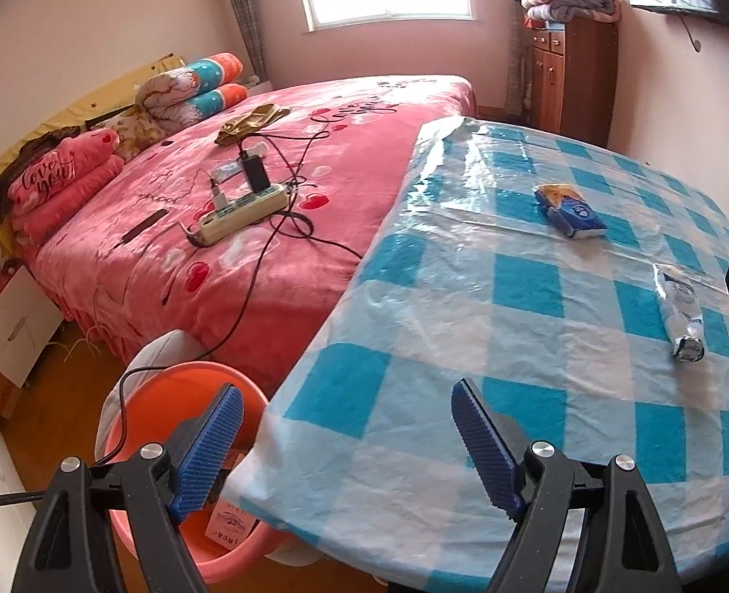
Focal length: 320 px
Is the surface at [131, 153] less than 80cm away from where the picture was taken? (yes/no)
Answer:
No
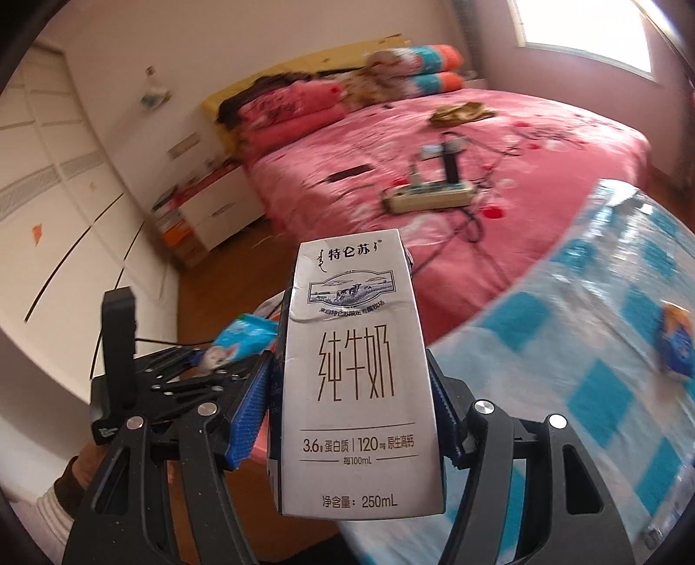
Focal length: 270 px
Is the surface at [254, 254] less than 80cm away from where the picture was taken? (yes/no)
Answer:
No
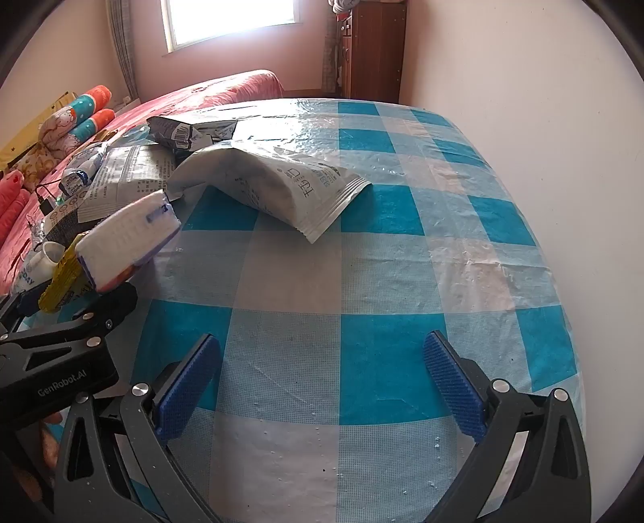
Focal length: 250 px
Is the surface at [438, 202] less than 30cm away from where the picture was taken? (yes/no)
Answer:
Yes
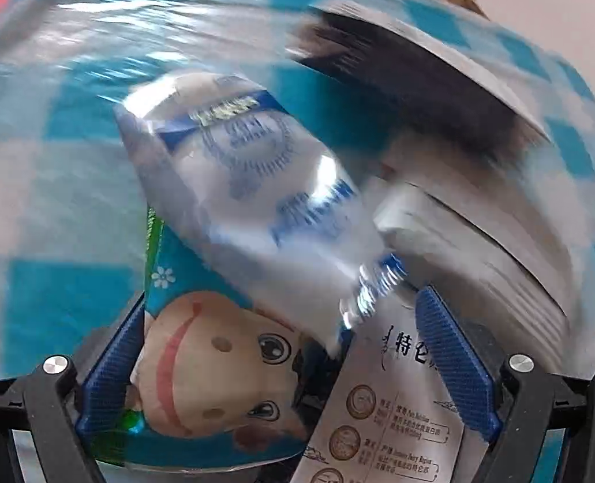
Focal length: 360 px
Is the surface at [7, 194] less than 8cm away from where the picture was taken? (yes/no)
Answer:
No
